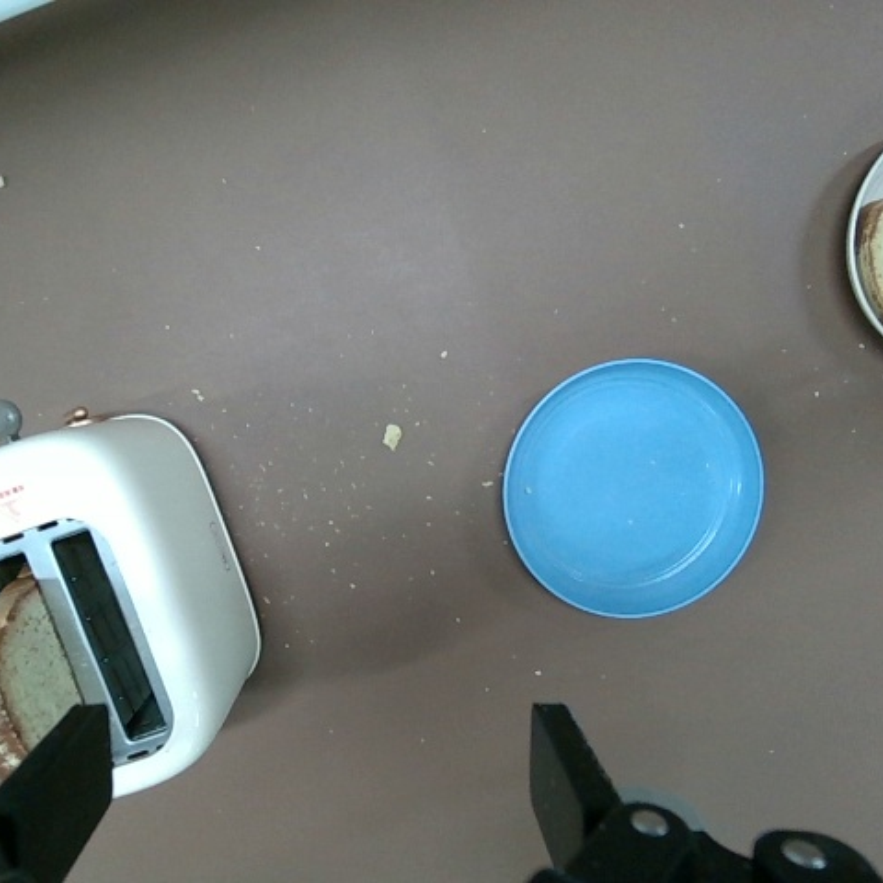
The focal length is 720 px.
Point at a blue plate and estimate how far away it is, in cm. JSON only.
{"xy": [633, 470], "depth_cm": 55.5}
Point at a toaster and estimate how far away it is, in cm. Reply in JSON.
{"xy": [98, 504], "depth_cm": 40.6}
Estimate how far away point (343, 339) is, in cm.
55.4
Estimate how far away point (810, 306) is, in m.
0.55
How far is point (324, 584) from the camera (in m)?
0.57
